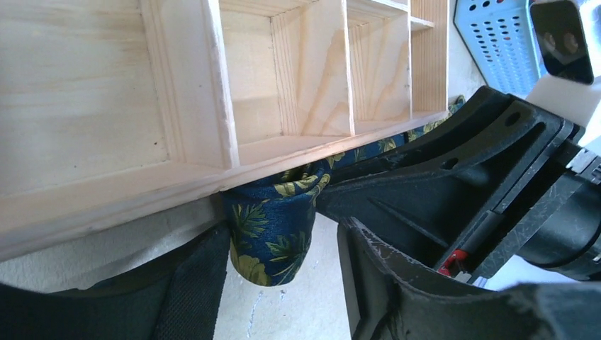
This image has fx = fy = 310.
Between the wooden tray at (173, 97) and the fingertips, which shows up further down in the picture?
The fingertips

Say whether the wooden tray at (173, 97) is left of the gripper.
Yes

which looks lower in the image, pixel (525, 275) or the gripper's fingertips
Pixel (525, 275)

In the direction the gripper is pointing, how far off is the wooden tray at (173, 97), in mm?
29

